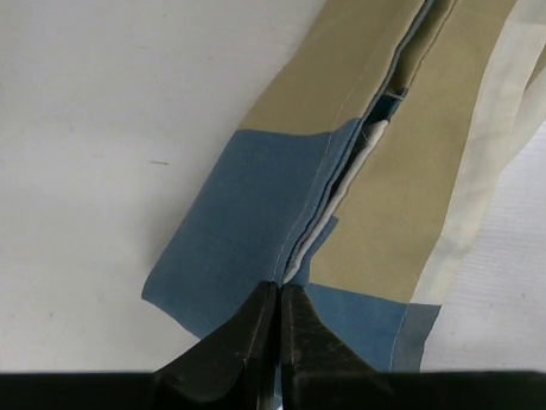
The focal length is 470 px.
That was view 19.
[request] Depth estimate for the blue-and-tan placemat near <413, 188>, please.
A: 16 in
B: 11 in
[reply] B
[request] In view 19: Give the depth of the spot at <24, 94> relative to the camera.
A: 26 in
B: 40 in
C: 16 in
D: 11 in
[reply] D
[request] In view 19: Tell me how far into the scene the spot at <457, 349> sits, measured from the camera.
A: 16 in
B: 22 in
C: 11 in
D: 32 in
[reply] C
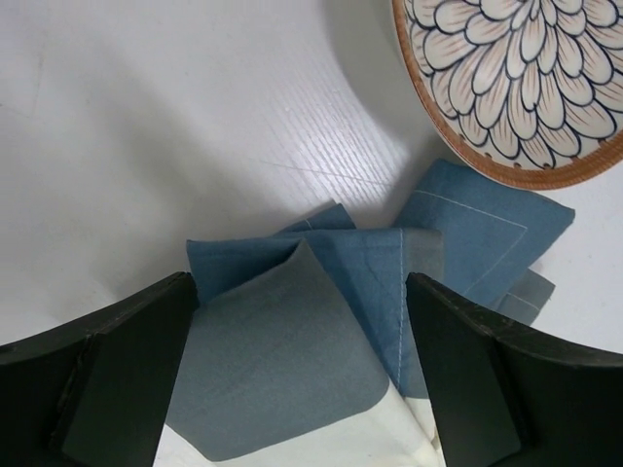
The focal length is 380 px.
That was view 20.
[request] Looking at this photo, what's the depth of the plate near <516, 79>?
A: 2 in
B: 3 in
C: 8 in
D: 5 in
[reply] C
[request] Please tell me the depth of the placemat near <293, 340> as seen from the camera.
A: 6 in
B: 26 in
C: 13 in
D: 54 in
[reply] A
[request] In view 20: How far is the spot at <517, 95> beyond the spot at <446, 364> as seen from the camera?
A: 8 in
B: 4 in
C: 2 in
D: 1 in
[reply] B
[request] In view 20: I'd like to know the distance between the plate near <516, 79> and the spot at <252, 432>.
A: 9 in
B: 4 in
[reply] A
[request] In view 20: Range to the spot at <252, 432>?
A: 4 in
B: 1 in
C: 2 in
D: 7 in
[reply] D
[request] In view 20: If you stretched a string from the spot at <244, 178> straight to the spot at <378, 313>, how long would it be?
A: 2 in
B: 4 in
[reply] B
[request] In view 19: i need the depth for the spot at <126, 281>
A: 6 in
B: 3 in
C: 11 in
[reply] C
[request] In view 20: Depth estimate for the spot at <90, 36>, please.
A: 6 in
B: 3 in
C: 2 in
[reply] A
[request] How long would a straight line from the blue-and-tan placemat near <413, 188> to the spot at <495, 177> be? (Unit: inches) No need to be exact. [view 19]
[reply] 2 in.
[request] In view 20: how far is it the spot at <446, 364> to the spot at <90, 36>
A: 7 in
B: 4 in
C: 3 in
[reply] A
